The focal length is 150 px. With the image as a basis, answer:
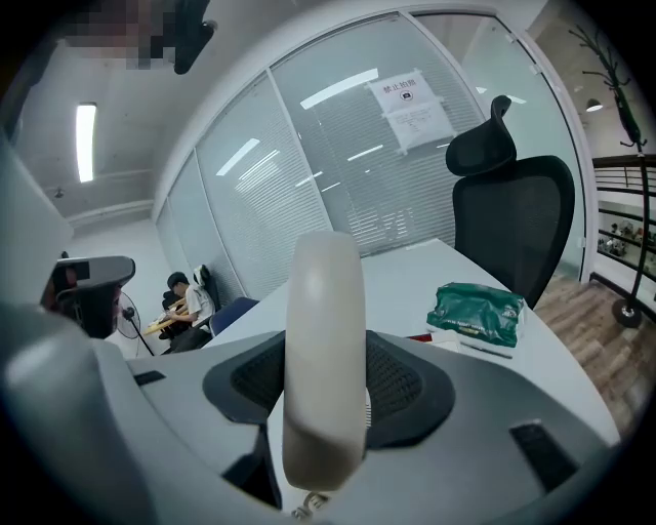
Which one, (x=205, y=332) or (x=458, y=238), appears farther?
(x=205, y=332)

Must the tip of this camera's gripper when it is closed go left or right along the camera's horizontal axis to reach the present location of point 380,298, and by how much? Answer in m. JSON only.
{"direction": "right", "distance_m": 0.162}

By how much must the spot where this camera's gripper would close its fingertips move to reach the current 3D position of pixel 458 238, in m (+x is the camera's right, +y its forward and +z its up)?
(0.535, 0.412, 0.134)

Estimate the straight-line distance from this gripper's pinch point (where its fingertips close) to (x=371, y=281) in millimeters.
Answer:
507

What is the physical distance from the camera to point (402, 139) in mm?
642

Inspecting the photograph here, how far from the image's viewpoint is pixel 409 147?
2.112 ft

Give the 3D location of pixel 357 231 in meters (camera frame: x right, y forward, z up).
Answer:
(0.169, 0.888, 0.159)

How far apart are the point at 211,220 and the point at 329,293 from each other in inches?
66.73

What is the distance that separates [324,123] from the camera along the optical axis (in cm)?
73.5

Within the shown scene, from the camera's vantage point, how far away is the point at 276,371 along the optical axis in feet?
0.243

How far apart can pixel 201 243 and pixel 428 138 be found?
85.22 inches

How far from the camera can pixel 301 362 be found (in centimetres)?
7.4

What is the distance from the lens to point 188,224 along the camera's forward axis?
4.797 ft

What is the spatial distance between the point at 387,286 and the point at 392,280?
0.044 meters

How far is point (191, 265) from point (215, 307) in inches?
31.98

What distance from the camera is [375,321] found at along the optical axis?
0.354 m

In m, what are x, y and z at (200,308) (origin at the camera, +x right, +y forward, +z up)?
(-1.301, 1.280, -0.506)

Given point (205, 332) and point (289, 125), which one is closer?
point (289, 125)

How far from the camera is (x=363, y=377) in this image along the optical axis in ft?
0.248

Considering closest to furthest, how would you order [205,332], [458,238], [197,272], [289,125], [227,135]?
[458,238]
[289,125]
[227,135]
[205,332]
[197,272]

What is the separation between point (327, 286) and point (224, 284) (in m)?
1.844

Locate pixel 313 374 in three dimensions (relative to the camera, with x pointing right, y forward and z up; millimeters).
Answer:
(-8, 70, -61)

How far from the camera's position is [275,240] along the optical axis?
109.4cm

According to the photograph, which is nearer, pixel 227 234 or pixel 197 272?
pixel 227 234

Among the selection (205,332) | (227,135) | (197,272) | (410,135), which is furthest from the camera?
(197,272)

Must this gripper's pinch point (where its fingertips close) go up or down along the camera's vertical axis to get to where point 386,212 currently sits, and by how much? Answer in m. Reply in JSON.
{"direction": "up", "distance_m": 0.303}

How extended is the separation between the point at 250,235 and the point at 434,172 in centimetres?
129.8
